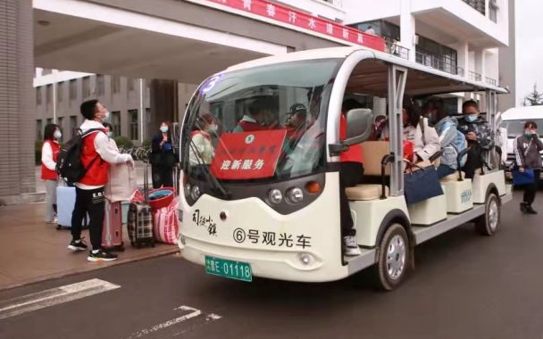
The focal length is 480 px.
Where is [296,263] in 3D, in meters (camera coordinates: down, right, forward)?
(0.73, 0.19, 3.73)

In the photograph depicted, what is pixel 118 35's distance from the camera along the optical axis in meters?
13.4

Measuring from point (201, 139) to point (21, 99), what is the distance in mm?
7376

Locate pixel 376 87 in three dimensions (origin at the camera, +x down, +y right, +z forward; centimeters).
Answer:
(-101, 130, 593)

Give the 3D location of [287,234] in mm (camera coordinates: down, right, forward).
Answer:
(501, 123, 3744)

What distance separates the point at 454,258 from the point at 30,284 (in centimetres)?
481

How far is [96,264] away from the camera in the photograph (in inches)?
228

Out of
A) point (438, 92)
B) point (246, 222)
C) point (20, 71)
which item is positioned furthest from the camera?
point (20, 71)

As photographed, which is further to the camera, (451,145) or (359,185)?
(451,145)

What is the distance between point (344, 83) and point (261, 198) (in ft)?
3.86

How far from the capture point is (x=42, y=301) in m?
4.66

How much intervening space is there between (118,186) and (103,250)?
2.65 feet

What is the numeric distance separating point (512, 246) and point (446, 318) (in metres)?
3.07

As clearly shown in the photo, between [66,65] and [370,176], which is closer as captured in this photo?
[370,176]

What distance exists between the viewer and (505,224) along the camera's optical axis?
26.4 ft

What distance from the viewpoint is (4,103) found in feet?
32.4

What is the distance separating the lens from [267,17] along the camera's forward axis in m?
15.1

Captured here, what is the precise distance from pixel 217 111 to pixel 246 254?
143 centimetres

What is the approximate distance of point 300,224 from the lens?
12.2 feet

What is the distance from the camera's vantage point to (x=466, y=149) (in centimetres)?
652

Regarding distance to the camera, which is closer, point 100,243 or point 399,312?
point 399,312

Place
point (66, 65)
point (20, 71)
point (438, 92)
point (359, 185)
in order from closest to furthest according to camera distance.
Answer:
point (359, 185)
point (438, 92)
point (20, 71)
point (66, 65)

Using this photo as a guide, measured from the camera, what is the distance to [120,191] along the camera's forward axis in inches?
241
